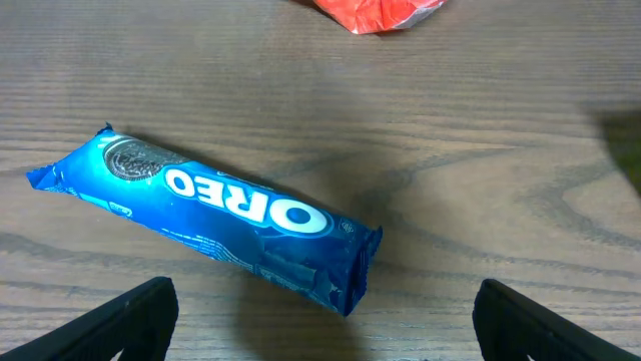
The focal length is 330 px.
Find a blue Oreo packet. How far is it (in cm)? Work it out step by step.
Location: (209, 205)
Edge pixels: (72, 152), (366, 274)
Apparent size = sqrt((366 - 72)**2 + (274 - 152)**2) = 318 px
Physical size ~ 17.0 cm
Depth = focal length * physical size / apparent size = 330 * 17.0 / 318 = 17.6 cm
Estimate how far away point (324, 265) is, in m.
0.154
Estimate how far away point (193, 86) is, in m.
0.236
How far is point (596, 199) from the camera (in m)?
0.203
